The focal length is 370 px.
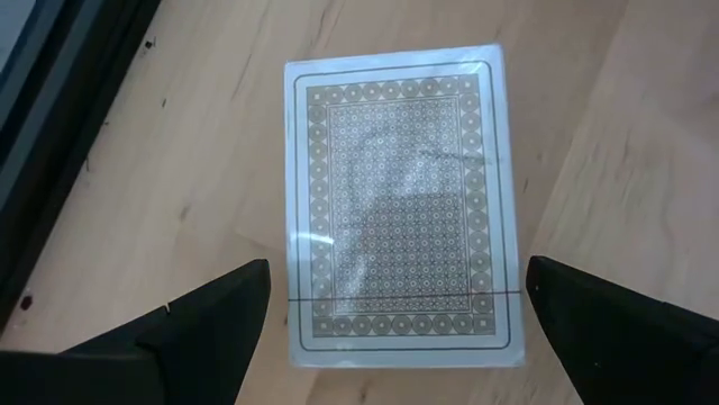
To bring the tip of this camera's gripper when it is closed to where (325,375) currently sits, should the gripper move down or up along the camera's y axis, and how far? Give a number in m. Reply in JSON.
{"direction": "down", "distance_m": 0.036}

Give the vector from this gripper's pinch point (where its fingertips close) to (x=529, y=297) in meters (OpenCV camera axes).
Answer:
(0.043, 0.010, 0.004)

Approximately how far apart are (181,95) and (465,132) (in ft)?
0.333

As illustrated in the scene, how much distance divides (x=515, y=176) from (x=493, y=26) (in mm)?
52

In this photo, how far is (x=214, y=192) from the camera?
128mm

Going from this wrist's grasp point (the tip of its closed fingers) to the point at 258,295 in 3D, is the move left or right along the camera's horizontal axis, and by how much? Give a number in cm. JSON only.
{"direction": "left", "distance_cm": 3.8}

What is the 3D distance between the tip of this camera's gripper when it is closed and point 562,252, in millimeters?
54

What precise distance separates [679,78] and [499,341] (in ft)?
0.338

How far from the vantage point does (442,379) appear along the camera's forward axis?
115 millimetres

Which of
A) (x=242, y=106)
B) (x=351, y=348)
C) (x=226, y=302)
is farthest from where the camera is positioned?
(x=242, y=106)

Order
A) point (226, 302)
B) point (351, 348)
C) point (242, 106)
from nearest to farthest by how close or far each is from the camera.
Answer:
point (226, 302) < point (351, 348) < point (242, 106)

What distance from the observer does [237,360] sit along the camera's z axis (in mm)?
86

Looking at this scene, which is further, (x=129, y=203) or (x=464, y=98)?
(x=129, y=203)

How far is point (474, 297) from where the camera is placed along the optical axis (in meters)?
0.099

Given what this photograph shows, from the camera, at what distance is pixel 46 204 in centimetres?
12.7

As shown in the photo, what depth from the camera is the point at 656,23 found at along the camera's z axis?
0.118 meters

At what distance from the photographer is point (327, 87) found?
0.352ft

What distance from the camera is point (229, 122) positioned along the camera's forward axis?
129mm

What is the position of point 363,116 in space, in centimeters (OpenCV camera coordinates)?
(0.0, -2.6, 10.6)

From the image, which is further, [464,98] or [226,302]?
[464,98]

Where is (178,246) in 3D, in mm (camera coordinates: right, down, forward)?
(-65, 14, 128)

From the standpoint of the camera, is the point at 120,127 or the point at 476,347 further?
the point at 120,127

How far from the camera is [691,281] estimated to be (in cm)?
11.1

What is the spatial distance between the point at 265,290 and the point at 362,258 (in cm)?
2.9

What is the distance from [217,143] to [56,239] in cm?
7.0

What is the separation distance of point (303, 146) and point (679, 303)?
0.405ft

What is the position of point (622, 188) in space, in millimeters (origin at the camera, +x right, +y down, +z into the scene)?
(83, -6, 115)
